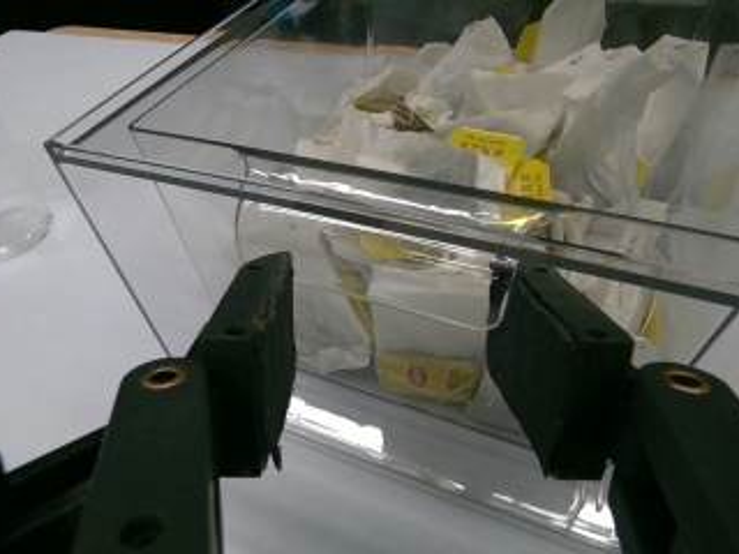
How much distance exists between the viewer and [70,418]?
19.0 centimetres

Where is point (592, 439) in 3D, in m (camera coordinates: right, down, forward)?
(0.033, 0.024, 0.076)

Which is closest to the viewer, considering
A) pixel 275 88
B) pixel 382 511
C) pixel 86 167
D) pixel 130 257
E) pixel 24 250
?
pixel 86 167

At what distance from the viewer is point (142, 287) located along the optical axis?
14.4 centimetres

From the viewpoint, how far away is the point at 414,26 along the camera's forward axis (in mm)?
245

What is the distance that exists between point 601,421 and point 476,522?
9.9 centimetres

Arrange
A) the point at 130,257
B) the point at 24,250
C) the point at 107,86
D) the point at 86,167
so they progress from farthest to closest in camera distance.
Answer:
the point at 107,86 > the point at 24,250 > the point at 130,257 > the point at 86,167

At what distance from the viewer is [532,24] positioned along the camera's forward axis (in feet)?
0.76

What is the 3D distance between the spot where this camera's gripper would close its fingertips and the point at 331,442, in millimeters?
85

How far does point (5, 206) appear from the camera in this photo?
0.24 meters

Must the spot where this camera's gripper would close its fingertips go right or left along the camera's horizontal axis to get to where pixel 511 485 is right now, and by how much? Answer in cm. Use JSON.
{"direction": "right", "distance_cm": 4.1}

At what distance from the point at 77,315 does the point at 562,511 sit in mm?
213

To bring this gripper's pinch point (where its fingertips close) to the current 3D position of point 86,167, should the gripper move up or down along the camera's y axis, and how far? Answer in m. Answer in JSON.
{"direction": "up", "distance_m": 0.031}

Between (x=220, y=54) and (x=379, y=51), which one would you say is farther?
(x=379, y=51)

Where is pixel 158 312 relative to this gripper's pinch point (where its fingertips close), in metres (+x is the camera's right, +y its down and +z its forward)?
(-0.069, 0.004, 0.038)

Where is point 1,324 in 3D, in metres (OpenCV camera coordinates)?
(-0.171, 0.022, 0.225)

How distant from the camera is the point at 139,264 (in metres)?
0.14

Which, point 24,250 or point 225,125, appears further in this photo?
point 24,250

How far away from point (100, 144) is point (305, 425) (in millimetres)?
115

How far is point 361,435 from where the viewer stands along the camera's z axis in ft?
0.58

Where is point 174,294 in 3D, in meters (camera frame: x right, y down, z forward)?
(-0.057, 0.005, 0.145)

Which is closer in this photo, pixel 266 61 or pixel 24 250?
pixel 266 61

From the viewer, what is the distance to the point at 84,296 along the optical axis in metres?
0.23

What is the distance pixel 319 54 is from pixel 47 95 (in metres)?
0.29

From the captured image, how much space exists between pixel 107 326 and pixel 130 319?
10 mm

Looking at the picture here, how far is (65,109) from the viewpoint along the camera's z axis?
0.36 metres

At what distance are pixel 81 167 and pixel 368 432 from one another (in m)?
0.12
